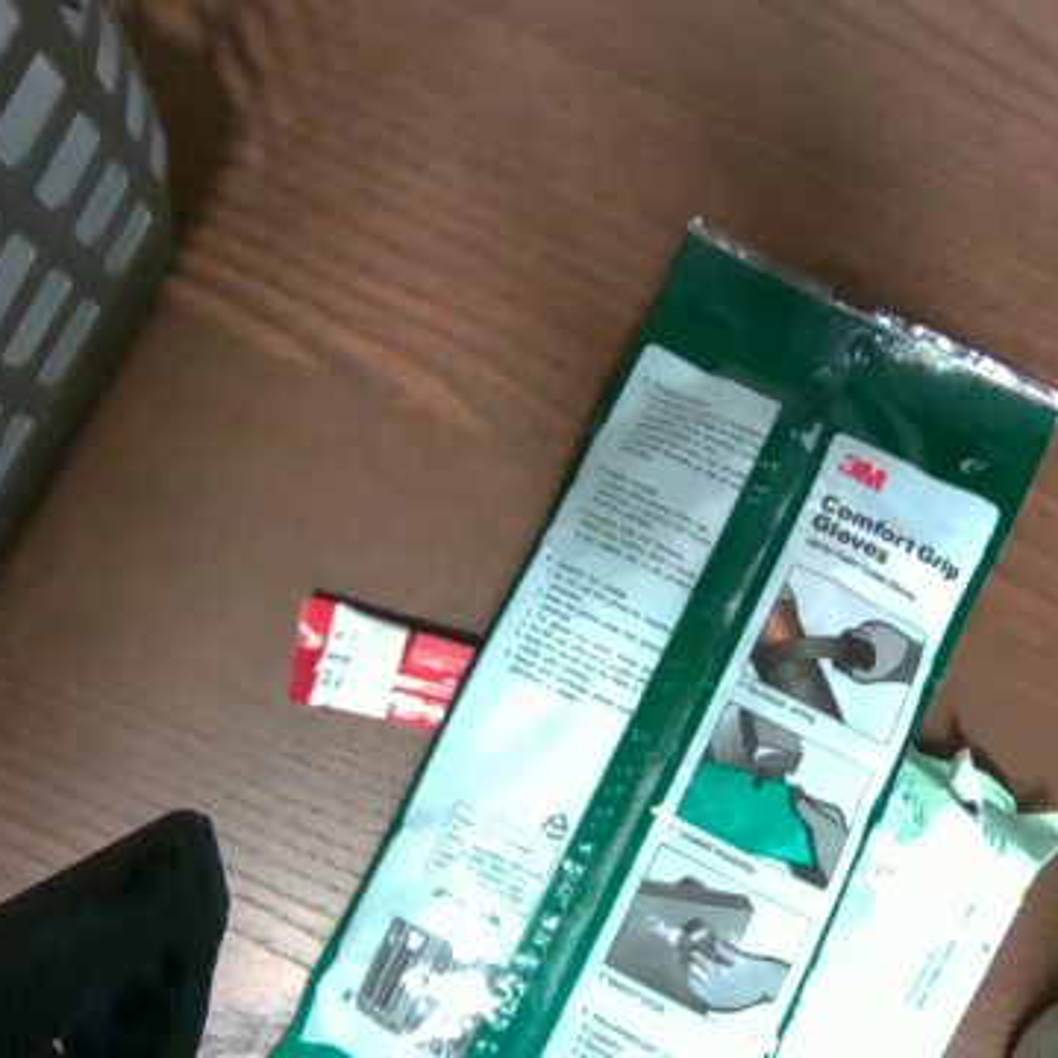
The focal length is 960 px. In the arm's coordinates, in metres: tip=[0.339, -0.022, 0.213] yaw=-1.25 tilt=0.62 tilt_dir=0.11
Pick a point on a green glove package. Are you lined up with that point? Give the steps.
Green glove package: at (592, 915)
Going straight down, the gripper lands at: (546, 739)
Gap right in the picture ~ 0.015 m
Gap up in the picture ~ -0.051 m
Picture right, in the arm's axes = (cos(yaw), sin(yaw)) = (cos(-1.25), sin(-1.25)) = (0.315, -0.949)
Picture up, in the arm's axes = (-sin(yaw), cos(yaw)) = (0.949, 0.315)
Move = gap right * picture right + gap up * picture up = 0.015 * (0.315, -0.949) + (-0.051) * (0.949, 0.315) = (-0.044, -0.030) m
Target = tip + move = (0.339, -0.022) + (-0.044, -0.030) = (0.295, -0.052) m
Length of the move = sqrt((-0.044)**2 + (-0.030)**2) = 0.053 m
Lined up (within 0.02 m)? 0.053 >= 0.02, so no
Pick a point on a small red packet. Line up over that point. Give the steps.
Small red packet: at (383, 662)
Going straight down, the gripper lands at: (546, 739)
Gap right in the picture ~ -0.051 m
Gap up in the picture ~ 0.023 m
Picture right, in the arm's axes = (cos(yaw), sin(yaw)) = (cos(-1.25), sin(-1.25)) = (0.315, -0.949)
Picture up, in the arm's axes = (-sin(yaw), cos(yaw)) = (0.949, 0.315)
Move = gap right * picture right + gap up * picture up = -0.051 * (0.315, -0.949) + 0.023 * (0.949, 0.315) = (0.006, 0.056) m
Target = tip + move = (0.339, -0.022) + (0.006, 0.056) = (0.345, 0.034) m
Length of the move = sqrt(0.006**2 + 0.056**2) = 0.056 m
Lined up before moving (within 0.02 m)? 0.056 >= 0.02, so no
